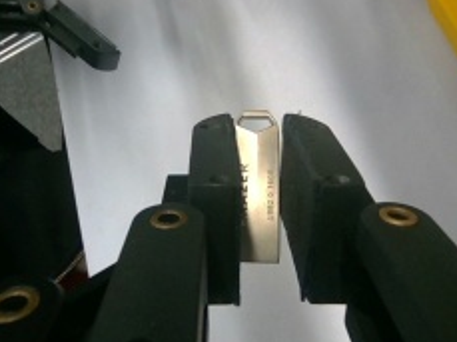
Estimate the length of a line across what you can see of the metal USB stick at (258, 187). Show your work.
True size ≈ 3.4 cm
Endpoints: (258, 111), (258, 263)
Size in pixels = 263 − 111 = 152 px
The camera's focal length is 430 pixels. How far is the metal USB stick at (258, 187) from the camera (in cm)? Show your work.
Depth = focal length × true size ÷ size in pixels = 430 × 3.4 ÷ 152 = 9.6 cm
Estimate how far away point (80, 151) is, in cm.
33.2
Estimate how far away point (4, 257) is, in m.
0.33
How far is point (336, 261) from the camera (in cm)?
8.5
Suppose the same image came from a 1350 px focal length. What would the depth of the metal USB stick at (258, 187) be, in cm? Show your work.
Depth = focal length × true size ÷ size in pixels = 1350 × 3.4 ÷ 152 = 30.2 cm
